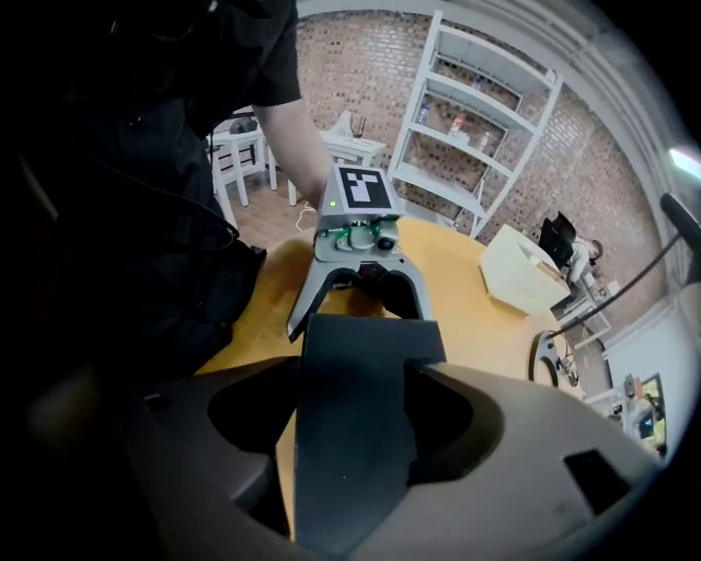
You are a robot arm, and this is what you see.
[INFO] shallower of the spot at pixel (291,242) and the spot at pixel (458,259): The spot at pixel (291,242).
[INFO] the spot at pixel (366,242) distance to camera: 17.3 cm.
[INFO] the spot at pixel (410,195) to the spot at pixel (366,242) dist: 220.3 cm.
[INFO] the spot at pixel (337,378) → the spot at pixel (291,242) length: 26.5 cm.
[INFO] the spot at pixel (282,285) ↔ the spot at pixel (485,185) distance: 233.2 cm.
